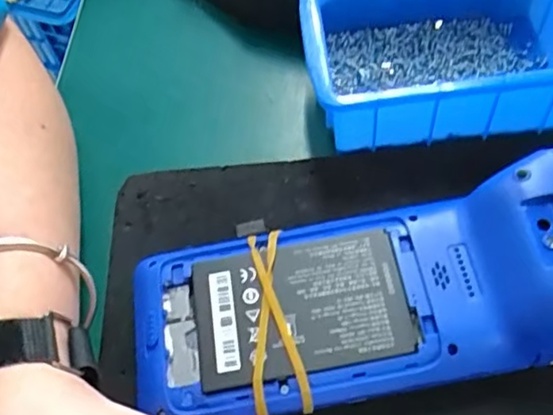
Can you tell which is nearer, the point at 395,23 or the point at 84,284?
the point at 84,284

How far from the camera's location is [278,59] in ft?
1.229

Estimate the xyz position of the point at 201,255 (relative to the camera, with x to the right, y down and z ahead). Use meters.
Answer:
(-0.035, 0.022, 0.285)

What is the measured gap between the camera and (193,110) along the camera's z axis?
1.195 ft

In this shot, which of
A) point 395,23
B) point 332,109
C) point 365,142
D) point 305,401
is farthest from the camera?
point 395,23

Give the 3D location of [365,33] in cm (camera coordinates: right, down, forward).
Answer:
(5.2, -10.2, 35.9)

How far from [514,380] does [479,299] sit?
0.038m

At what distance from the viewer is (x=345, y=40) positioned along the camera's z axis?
359mm

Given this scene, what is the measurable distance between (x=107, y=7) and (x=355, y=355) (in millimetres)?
292

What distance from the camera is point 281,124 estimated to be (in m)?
0.348

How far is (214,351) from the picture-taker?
26.1 cm

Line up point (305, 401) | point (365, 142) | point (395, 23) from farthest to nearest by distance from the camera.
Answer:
point (395, 23) → point (365, 142) → point (305, 401)

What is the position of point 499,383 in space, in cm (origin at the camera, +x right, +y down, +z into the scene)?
(9.5, 7.5, 25.9)

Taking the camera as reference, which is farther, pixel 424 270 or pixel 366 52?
pixel 366 52

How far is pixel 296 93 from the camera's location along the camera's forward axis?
1.179 ft

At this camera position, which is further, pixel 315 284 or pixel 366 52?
pixel 366 52

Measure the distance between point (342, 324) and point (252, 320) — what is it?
38 millimetres

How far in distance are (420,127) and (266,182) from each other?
8.5 centimetres

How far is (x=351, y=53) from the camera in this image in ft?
1.163

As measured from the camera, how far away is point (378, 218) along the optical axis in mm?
287

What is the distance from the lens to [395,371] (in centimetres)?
25.0

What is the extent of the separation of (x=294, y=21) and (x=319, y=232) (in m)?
0.142
